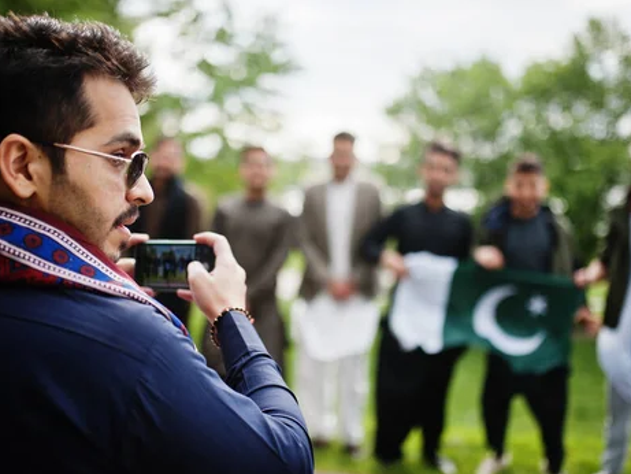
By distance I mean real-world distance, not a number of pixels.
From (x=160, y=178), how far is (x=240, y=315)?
14.3 feet

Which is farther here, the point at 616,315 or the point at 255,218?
the point at 255,218

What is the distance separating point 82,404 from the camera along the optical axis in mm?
995

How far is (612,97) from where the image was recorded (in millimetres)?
20557

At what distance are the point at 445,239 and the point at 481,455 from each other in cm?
182

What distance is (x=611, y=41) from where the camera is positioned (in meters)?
21.3

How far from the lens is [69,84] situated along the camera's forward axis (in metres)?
1.13

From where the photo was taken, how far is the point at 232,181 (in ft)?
40.7

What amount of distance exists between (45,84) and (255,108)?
41.7 ft

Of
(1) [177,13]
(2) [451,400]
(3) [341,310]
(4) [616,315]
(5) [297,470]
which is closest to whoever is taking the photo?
(5) [297,470]

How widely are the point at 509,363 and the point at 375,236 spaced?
1451mm

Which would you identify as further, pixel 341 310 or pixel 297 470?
pixel 341 310

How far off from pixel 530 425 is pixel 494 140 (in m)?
17.7

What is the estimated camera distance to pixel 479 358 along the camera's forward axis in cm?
1295

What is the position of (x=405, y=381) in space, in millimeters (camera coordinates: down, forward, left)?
(1138, 5034, -711)

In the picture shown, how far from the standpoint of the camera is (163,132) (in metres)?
11.2

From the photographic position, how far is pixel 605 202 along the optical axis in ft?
60.1

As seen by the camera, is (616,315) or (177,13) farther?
(177,13)

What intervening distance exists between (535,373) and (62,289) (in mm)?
4294

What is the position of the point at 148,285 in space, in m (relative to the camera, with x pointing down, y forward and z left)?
(0.13, 1.72, 0.45)

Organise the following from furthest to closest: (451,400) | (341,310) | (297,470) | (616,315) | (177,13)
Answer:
(177,13), (451,400), (341,310), (616,315), (297,470)

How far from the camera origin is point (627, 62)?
2054cm

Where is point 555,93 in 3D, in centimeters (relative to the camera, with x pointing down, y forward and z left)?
(-473, 2140, -793)
